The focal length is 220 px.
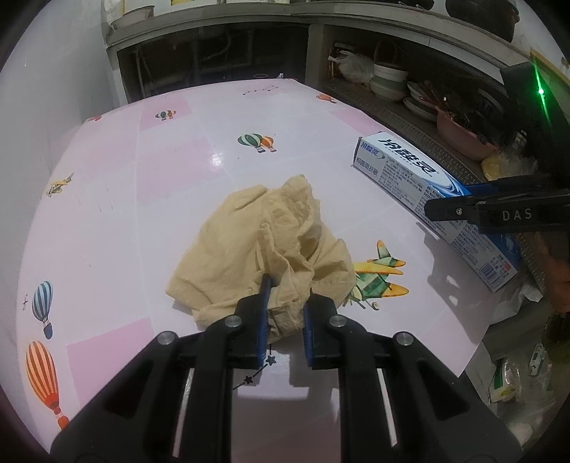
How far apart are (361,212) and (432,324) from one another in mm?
109

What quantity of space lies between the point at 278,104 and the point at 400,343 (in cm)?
36.7

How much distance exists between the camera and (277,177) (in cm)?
20.3

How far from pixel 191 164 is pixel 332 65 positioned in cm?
100.2

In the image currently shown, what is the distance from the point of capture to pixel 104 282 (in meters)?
0.12

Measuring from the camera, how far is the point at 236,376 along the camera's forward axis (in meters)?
0.10

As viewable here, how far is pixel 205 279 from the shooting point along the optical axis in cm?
10.4

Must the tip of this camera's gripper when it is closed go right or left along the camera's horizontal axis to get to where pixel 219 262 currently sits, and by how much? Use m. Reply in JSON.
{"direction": "left", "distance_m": 0.034}

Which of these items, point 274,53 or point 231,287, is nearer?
point 231,287

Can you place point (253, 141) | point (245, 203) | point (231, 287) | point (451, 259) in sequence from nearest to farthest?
1. point (231, 287)
2. point (245, 203)
3. point (451, 259)
4. point (253, 141)

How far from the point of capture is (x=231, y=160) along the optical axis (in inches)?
8.61

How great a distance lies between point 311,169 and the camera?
0.21m

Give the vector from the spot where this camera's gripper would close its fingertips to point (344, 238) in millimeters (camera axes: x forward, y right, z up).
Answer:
(31, 44, 26)

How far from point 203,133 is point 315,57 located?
95.1cm

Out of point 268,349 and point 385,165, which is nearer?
point 268,349

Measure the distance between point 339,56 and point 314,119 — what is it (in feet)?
2.72

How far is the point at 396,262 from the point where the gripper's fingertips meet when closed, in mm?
85

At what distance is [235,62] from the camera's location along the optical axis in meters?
1.08

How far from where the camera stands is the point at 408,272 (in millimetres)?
143

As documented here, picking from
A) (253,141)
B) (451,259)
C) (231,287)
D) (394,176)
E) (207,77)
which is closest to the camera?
(231,287)

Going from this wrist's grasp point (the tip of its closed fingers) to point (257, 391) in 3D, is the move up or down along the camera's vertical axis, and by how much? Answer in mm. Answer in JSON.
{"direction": "down", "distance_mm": 55}

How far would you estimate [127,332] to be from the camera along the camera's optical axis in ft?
0.34

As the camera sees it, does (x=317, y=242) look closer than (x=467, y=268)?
Yes

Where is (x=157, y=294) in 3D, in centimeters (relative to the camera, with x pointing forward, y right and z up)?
(12.4, -8.7, -4.6)

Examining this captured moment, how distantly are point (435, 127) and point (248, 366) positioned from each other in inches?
35.31

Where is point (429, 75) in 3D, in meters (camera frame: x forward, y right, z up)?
(0.755, 0.745, 0.791)

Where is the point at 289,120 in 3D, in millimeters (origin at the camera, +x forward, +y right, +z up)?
(285, 3, 150)
